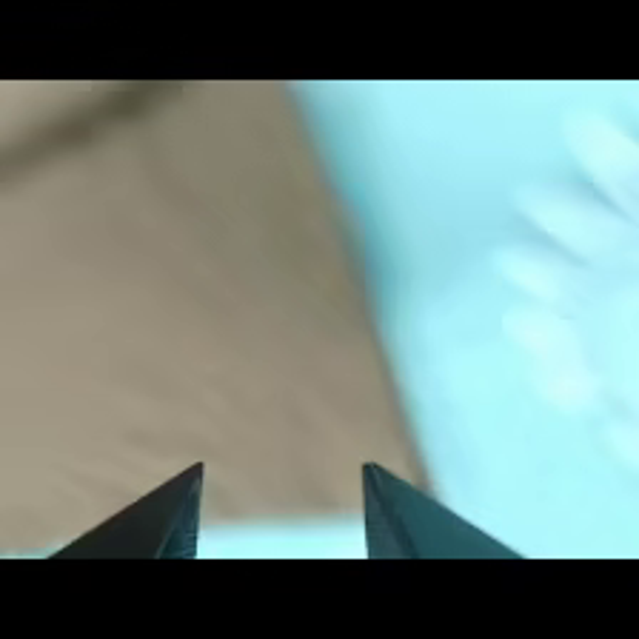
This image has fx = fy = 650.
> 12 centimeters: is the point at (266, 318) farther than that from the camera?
yes
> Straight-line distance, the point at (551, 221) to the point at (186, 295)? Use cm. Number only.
15.2
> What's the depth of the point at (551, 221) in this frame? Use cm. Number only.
19.7
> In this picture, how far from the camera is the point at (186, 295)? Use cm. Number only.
28.6
